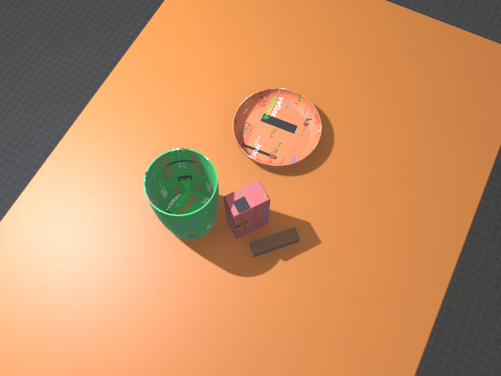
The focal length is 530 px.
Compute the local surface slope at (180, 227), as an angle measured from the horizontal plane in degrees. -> 87
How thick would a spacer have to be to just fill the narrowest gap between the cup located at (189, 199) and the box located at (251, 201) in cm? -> 0.7
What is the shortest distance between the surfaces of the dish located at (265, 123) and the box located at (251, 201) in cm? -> 5.4
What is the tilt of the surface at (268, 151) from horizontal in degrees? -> 0
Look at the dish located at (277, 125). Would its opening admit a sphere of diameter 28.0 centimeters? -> No.
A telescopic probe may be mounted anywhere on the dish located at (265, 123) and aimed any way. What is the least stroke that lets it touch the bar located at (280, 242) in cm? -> 9.0
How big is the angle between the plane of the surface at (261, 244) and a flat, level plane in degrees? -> 0
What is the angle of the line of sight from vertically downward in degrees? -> 23
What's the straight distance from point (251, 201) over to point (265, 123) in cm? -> 18.8
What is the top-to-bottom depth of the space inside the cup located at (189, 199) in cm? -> 11.6
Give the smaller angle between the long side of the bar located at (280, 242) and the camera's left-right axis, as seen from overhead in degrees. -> 19
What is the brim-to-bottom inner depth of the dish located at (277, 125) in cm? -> 2.2
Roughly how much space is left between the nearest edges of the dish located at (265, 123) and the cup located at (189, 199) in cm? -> 7.4
